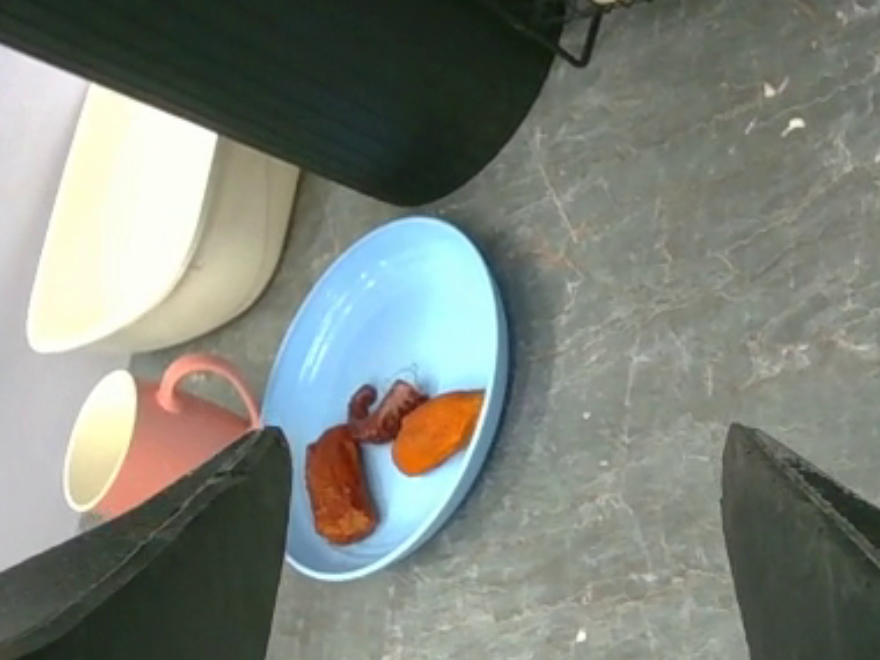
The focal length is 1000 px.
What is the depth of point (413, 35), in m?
0.49
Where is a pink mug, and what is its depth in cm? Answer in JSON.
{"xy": [154, 431], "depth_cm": 55.1}
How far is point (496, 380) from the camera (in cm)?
46.9
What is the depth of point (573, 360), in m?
0.47
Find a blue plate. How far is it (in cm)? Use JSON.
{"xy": [399, 318], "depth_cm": 57.0}
